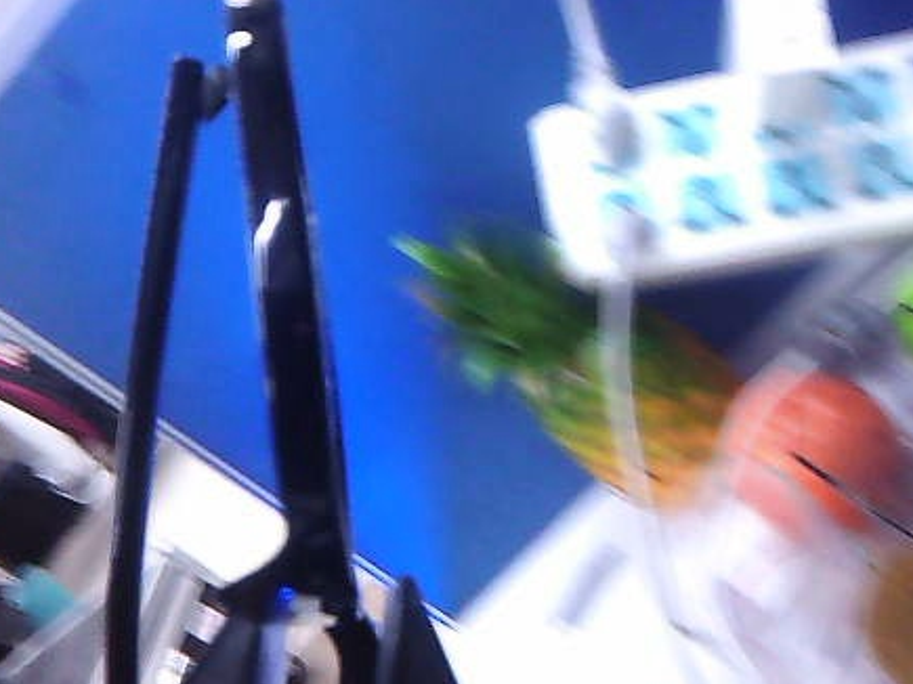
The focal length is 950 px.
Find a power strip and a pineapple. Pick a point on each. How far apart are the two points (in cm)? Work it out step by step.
Power strip: pixel (760, 168), depth ≈ 48.3 cm
Pineapple: pixel (523, 326), depth ≈ 50.1 cm
Gap across the image ≈ 14.3 cm
Depth gap = 50.1 − 48.3 = 1.8 cm
Total distance = √(gap across the image² + depth gap²) = √(14.3² + 1.8²) = 14.4 cm
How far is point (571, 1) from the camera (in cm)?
52.0
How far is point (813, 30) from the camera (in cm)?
43.5
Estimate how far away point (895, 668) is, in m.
0.343
